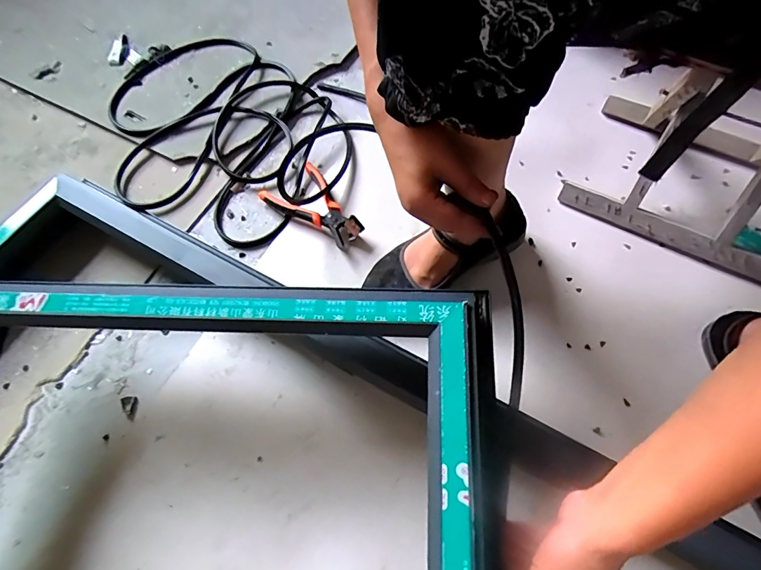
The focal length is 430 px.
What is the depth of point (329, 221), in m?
0.635
